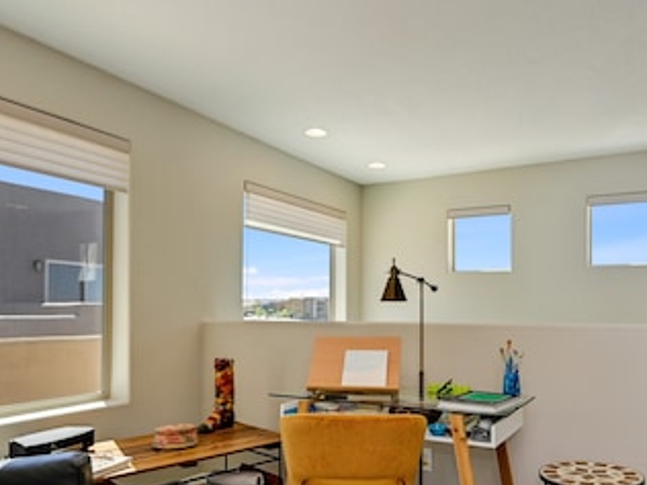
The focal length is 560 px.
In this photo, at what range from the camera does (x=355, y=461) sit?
2046mm

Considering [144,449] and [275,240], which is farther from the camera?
[275,240]

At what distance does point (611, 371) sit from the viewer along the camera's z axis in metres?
2.54

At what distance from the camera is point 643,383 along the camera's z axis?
2.45 metres

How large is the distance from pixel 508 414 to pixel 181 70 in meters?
2.49

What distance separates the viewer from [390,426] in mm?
2028

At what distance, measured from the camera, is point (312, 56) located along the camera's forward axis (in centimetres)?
302

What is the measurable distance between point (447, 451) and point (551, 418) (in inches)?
23.7

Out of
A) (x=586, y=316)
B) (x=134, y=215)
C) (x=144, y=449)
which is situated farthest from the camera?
(x=586, y=316)

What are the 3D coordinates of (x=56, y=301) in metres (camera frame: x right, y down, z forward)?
(-1.46, 0.34, 3.15)

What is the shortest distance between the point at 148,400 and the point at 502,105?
9.41 ft

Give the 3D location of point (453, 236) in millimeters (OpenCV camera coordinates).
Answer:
(1255, -36, 5303)

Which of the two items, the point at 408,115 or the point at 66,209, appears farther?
the point at 408,115

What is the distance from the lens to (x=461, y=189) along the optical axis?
5274 millimetres

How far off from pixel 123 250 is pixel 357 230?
108 inches

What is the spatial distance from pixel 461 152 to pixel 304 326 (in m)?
2.14

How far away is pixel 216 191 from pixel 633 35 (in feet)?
8.69

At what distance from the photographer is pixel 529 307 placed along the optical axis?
4823 millimetres

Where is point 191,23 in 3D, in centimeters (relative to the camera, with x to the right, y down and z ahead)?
(-60, -99, 275)

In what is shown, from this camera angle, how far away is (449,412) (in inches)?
91.3

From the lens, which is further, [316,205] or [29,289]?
[316,205]

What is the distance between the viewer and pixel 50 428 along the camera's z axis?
2.85 meters

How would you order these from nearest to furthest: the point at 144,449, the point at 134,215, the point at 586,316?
the point at 144,449 < the point at 134,215 < the point at 586,316
